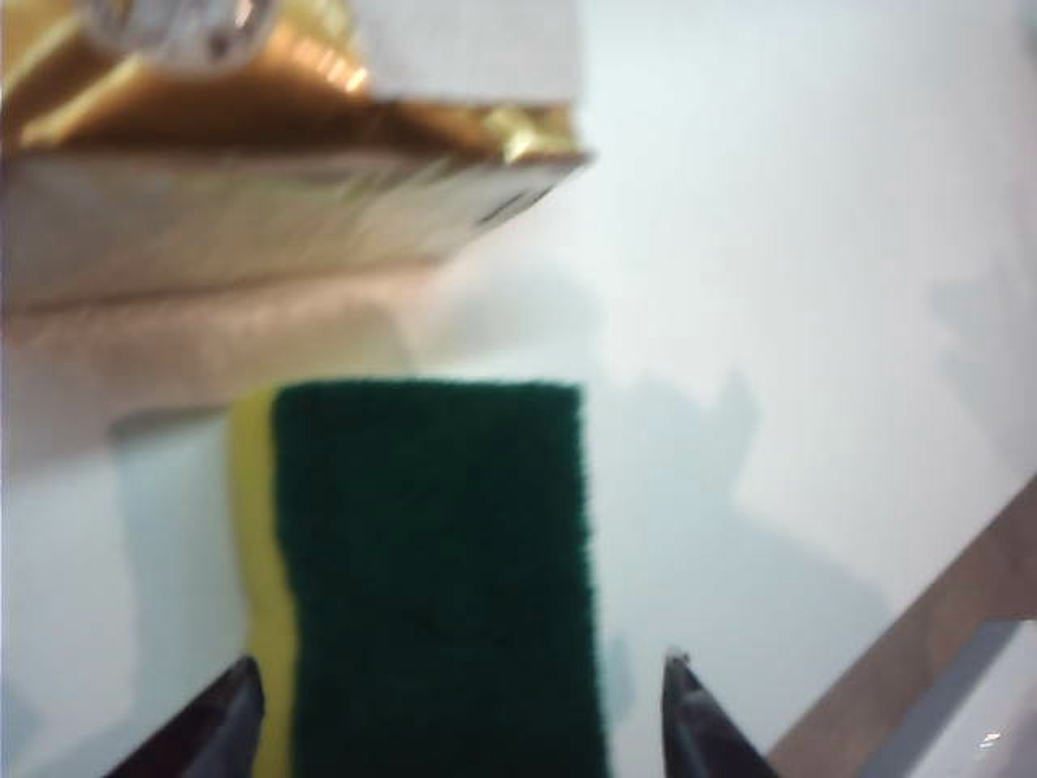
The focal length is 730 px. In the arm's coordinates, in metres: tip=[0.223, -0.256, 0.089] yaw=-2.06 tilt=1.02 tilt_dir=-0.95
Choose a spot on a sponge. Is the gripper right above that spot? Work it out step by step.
Sponge: at (430, 568)
Spot straight below the gripper: (319, 677)
Error right in the picture ≈ 0.016 m
Error up in the picture ≈ 0.020 m
Picture right, in the arm's axes = (cos(yaw), sin(yaw)) = (cos(-2.06), sin(-2.06)) = (-0.470, -0.883)
Picture up, in the arm's axes = (-sin(yaw), cos(yaw)) = (0.883, -0.470)
Move = error right × picture right + error up × picture up = 0.016 × (-0.470, -0.883) + 0.020 × (0.883, -0.470) = (0.010, -0.024) m
Target = tip + move = (0.223, -0.256) + (0.010, -0.024) = (0.233, -0.280) m
Length of the move = √(0.010² + (-0.024)²) = 0.026 m
Lined up (within 0.02 m)? 0.026 ≥ 0.02, so no
